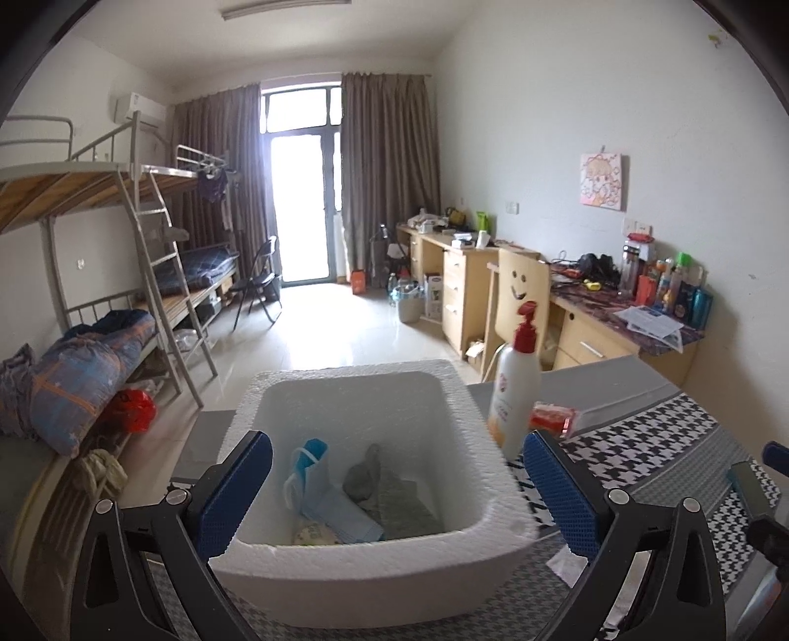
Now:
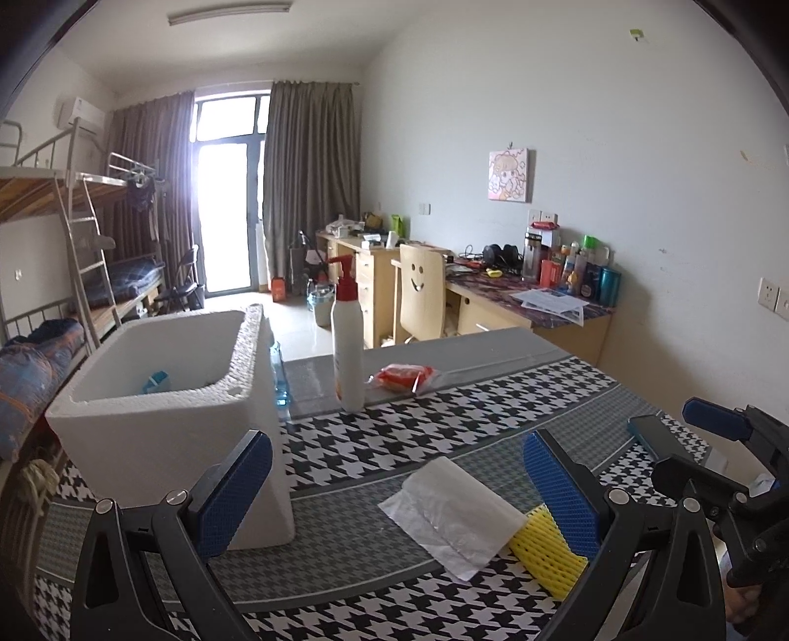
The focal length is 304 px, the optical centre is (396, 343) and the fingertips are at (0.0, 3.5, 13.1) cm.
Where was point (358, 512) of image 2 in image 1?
[529, 571]
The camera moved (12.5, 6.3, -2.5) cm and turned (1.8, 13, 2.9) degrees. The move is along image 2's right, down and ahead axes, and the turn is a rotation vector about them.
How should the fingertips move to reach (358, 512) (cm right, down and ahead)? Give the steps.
Match in image 1: (529, 571)
Lens distortion: too large to triangulate
Depth: about 25.3 cm
Right of the camera: about -3.6 cm
Down from the camera: about 15.9 cm
From the fingertips = (right, down, depth) - fingertips = (-3.6, 15.9, 25.3) - (0.0, 3.5, 13.1) = (-3.6, 12.4, 12.2) cm
If I closed now, would that point be between the fingertips? no
